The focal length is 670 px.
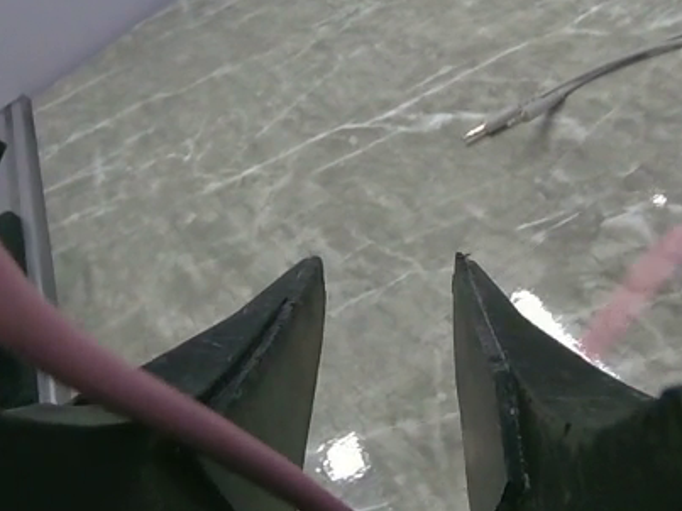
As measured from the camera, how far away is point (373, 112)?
1.367 feet

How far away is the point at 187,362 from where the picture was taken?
0.09 metres

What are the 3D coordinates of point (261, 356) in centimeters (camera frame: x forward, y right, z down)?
(9.6, -1.1, 1.4)

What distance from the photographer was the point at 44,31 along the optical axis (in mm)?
653

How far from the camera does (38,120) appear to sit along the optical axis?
642 millimetres

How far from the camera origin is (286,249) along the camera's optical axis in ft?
1.26

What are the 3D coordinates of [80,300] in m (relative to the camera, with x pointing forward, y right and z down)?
(0.449, -0.166, 0.028)

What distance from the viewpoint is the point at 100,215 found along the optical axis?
497 mm

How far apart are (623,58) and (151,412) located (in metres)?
0.34

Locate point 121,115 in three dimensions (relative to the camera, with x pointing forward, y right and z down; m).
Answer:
(0.573, -0.185, -0.119)

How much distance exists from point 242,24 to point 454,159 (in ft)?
0.95

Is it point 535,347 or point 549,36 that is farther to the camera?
point 549,36

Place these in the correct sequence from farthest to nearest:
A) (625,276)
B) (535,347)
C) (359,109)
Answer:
(359,109), (625,276), (535,347)

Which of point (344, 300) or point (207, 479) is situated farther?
point (344, 300)

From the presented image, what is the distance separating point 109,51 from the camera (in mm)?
662

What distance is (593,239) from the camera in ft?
0.96

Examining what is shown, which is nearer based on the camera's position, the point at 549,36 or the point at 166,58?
the point at 549,36

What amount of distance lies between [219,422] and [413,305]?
0.25m

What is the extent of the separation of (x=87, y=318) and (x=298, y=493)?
0.38m

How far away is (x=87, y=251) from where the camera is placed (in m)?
0.48

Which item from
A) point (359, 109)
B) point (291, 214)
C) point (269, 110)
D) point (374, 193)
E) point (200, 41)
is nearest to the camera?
point (374, 193)

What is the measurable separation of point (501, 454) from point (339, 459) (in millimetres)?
235
